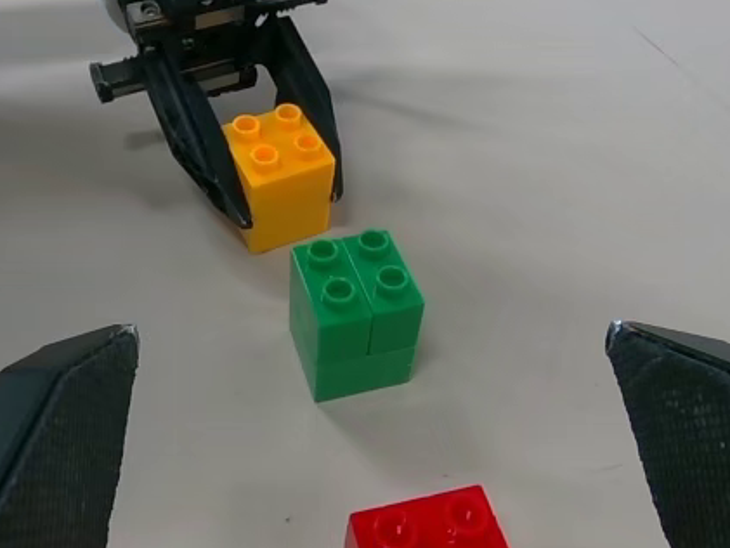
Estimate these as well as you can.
closest to cam between the green cube at (354, 309) and point (139, 259)?
Answer: the green cube at (354, 309)
Give the depth of point (143, 58) relative to the camera.
Answer: 24.1 cm
I'd like the distance from the camera to point (411, 186).
Answer: 27.0 cm
